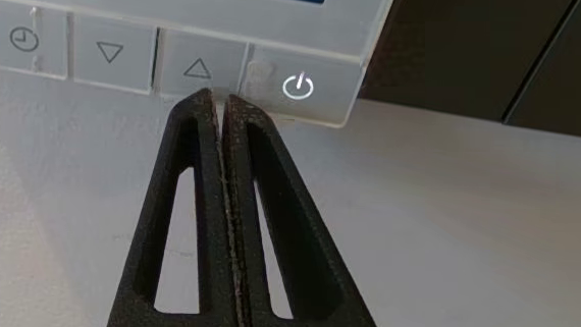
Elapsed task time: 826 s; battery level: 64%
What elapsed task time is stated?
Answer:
826 s
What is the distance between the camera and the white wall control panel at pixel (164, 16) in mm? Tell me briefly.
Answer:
Looks like 108mm.
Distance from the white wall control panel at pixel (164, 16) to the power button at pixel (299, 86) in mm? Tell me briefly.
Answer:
About 27mm.
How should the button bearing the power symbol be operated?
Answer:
Press it gently with a fingertip
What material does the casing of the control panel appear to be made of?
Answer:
Plastic
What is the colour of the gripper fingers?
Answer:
Black
